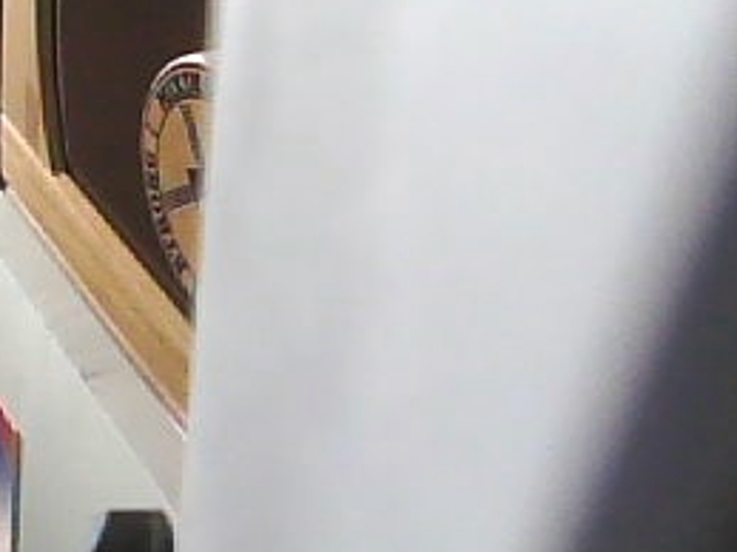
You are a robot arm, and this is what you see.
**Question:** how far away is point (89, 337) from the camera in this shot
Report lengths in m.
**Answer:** I'd estimate 1.272 m.

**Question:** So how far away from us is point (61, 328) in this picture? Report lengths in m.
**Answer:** I'd say 1.285 m.

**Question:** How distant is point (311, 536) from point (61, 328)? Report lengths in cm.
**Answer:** About 125.2 cm, straight-line.

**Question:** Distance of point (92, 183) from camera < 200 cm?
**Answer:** yes

